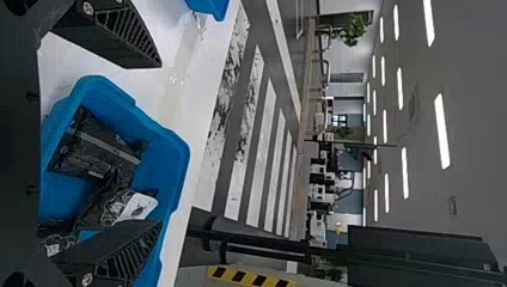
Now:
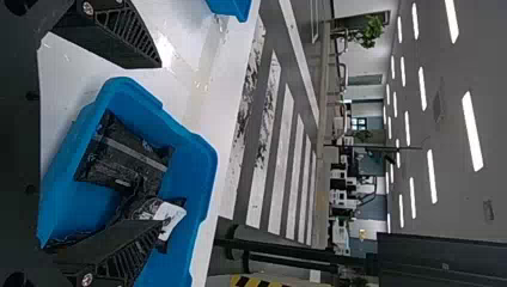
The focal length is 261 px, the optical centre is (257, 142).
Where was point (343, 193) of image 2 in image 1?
[322, 187]
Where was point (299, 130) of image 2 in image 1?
[280, 125]
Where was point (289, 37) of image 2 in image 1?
[274, 32]
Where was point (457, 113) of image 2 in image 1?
[430, 113]
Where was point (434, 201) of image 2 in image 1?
[406, 196]
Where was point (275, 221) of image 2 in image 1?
[254, 214]
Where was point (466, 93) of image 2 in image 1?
[439, 95]
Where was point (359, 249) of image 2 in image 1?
[335, 241]
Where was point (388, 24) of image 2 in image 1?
[370, 24]
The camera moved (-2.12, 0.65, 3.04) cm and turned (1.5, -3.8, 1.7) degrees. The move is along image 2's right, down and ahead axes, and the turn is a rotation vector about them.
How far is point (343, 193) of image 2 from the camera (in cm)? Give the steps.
Same point in image 1: (322, 187)
Lens distortion: small
Corrected for the turn = (322, 187) rotated by (-1.5, 3.8, -1.7) degrees = (343, 193)
Shift in x = 343 - 343 = 0 px, too small to triangulate
Depth ≈ 917.1 cm
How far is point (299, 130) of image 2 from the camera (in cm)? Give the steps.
Same point in image 1: (280, 125)
Lens distortion: small
Corrected for the turn = (280, 125) rotated by (-1.5, 3.8, -1.7) degrees = (297, 131)
Shift in x = 297 - 299 = -2 px, too small to triangulate
Depth ≈ 495.0 cm
